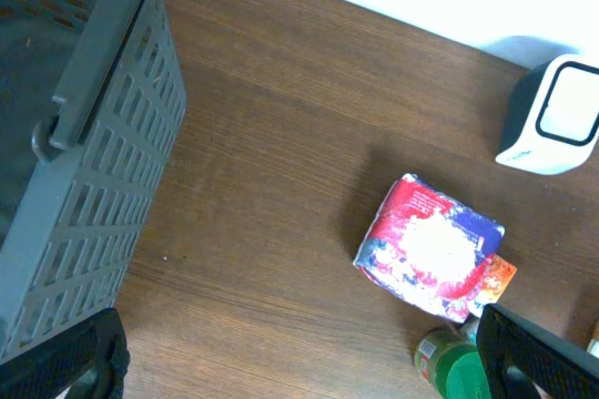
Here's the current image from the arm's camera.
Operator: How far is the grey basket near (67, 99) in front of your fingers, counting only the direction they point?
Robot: About 10.0 cm, forward only.
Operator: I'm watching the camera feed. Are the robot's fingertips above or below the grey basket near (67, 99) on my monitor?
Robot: In the camera image, the robot's fingertips are below the grey basket near (67, 99).
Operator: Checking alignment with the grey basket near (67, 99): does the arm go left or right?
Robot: For the grey basket near (67, 99), it's left.
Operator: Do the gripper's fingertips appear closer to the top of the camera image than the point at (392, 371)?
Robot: Yes.
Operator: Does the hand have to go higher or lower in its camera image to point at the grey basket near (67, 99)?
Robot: Direction: up.
